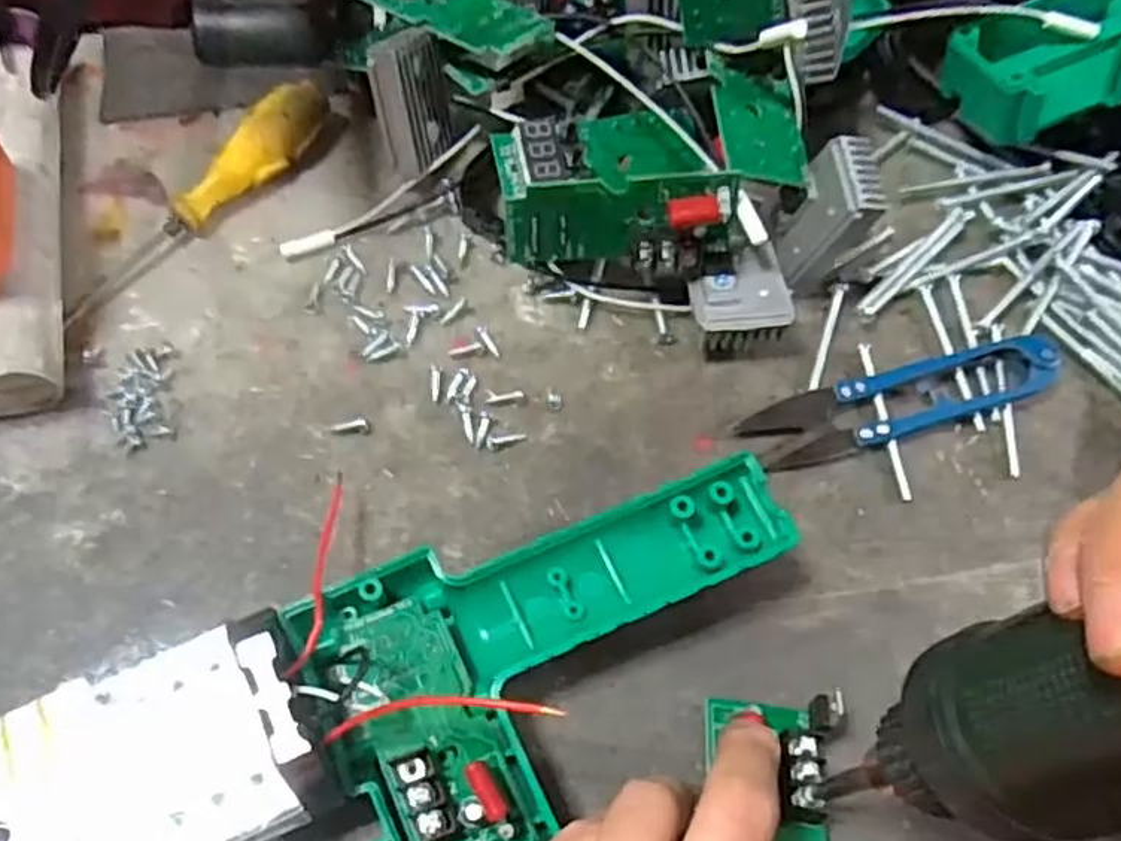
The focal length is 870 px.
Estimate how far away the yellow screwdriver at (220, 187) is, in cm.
33.5
